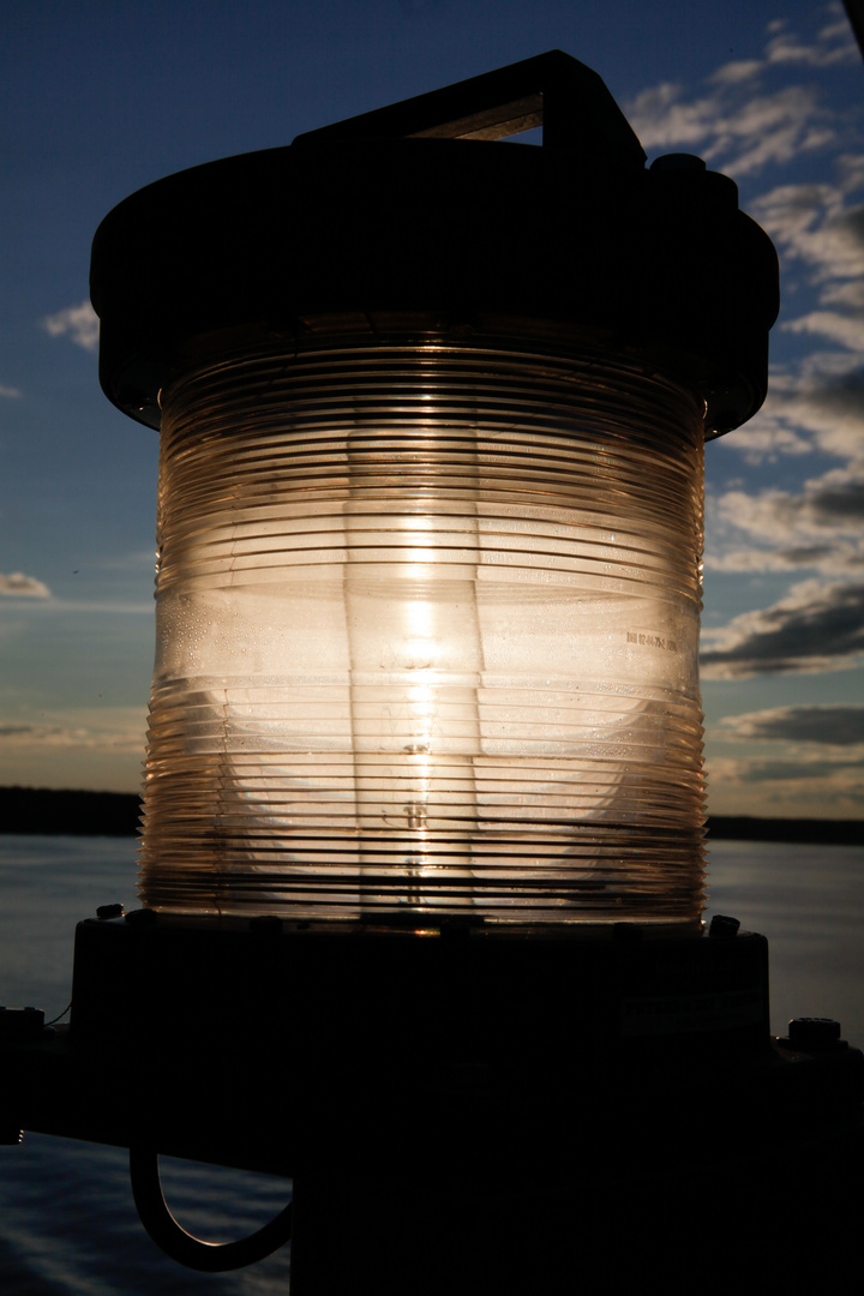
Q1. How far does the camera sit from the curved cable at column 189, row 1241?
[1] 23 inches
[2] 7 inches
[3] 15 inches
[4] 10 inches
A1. 1

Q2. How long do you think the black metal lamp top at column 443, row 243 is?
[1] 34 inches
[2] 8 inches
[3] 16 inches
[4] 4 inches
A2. 2

